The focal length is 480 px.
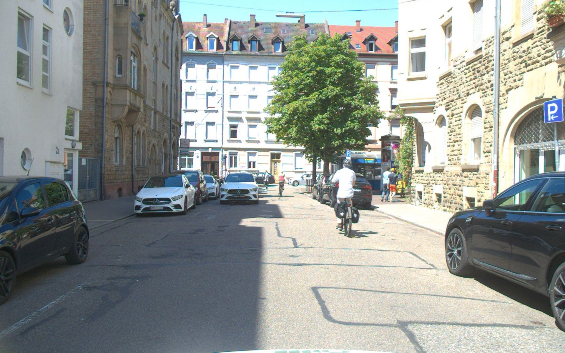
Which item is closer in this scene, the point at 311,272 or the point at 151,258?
the point at 311,272

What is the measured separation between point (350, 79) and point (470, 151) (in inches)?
622

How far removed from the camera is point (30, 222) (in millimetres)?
6322

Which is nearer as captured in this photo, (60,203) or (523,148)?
(60,203)

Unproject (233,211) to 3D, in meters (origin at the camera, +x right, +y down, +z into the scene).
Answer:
(-1.96, 1.35, 17.53)

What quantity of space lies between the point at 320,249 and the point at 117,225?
23.9 ft

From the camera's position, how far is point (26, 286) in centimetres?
655

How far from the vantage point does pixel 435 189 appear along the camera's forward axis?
2066cm

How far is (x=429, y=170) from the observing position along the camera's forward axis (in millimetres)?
21445

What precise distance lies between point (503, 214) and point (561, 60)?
6.18 metres

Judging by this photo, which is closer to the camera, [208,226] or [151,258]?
[151,258]

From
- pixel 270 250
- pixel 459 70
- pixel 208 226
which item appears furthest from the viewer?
pixel 459 70

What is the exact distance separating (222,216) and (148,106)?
1688 centimetres

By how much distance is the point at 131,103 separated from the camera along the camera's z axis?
24.2 metres

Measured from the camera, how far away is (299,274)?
23.2 feet

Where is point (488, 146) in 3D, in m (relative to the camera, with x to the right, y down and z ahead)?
(6.74, -0.87, 15.89)

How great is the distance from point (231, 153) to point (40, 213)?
177ft

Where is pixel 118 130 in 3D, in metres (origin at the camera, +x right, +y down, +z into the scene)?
(-8.96, -2.21, 25.23)

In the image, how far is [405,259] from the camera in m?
8.53

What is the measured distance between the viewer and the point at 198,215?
54.2 feet

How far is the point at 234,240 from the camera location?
1049 cm

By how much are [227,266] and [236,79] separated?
54.6 metres

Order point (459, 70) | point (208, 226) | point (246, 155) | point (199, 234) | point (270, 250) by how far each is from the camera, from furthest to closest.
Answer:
point (246, 155), point (459, 70), point (208, 226), point (199, 234), point (270, 250)
